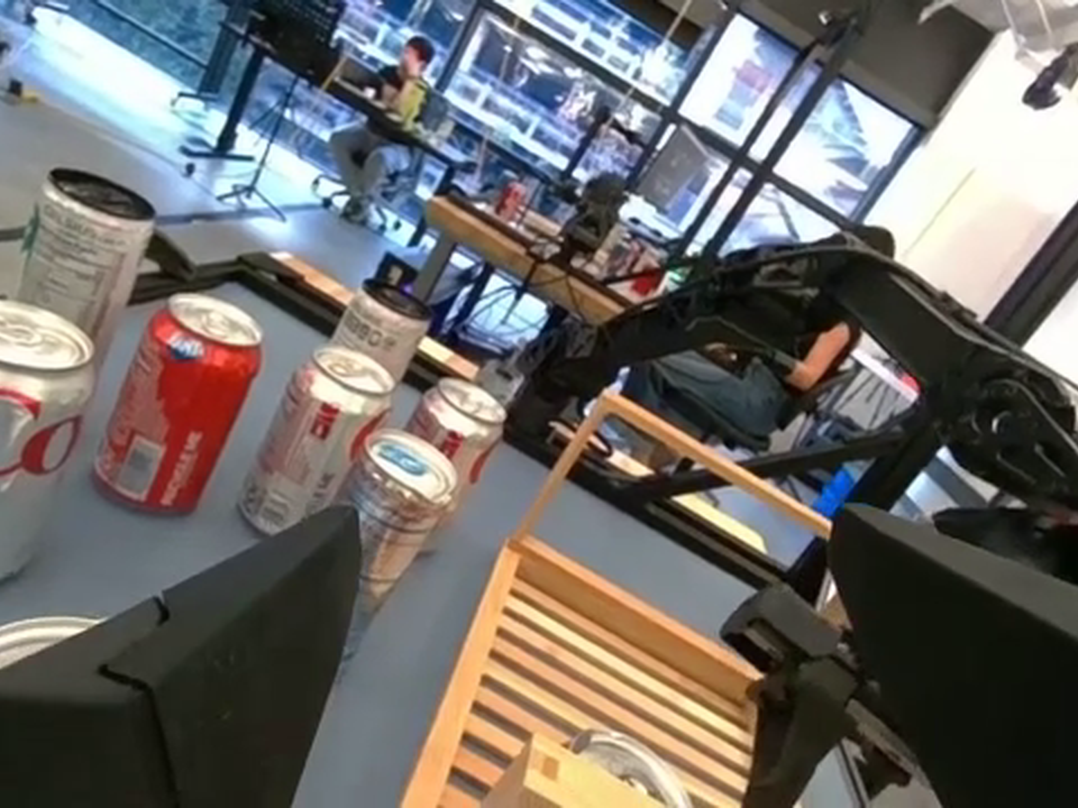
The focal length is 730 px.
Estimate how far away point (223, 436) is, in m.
0.422
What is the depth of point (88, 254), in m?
0.384
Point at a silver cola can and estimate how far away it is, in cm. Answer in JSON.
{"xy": [5, 378], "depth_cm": 29.3}
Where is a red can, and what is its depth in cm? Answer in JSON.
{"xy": [198, 351], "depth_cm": 38.4}
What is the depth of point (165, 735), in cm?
6.1
